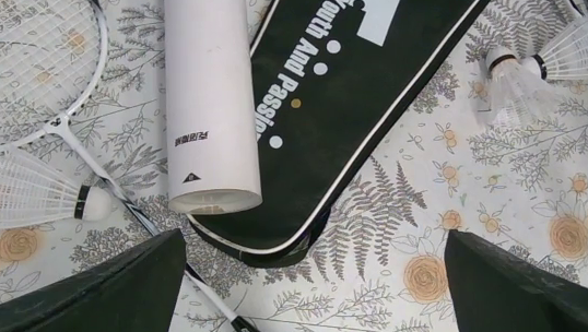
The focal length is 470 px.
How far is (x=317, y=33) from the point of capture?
41.8 centimetres

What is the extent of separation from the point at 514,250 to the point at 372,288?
0.14 m

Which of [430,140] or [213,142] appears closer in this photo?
[213,142]

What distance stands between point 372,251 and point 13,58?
0.34 meters

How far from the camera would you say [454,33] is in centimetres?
44.2

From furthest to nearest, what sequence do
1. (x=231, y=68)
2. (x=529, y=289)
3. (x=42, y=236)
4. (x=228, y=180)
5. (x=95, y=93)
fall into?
(x=95, y=93) → (x=42, y=236) → (x=231, y=68) → (x=228, y=180) → (x=529, y=289)

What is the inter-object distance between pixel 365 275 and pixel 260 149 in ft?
0.45

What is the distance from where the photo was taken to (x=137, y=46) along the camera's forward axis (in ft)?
1.38

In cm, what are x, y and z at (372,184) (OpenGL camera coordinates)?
(6.9, -1.6, -41.0)

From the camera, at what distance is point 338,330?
37.4 centimetres

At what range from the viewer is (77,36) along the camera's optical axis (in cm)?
41.8

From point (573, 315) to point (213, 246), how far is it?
12.72 inches

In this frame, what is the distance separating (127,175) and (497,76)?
0.34m

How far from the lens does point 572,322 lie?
7.3cm

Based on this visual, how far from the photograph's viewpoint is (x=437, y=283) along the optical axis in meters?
0.39

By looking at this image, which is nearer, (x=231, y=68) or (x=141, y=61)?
(x=231, y=68)

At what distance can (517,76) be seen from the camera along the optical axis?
434mm

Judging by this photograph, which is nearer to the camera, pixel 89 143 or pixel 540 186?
pixel 89 143

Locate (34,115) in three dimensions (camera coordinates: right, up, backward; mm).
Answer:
(-212, 41, -396)

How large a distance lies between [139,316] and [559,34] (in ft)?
1.52

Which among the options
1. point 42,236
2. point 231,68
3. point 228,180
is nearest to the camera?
point 228,180

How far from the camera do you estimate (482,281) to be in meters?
0.11

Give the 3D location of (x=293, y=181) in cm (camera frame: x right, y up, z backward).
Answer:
(0.0, -1.3, -37.9)
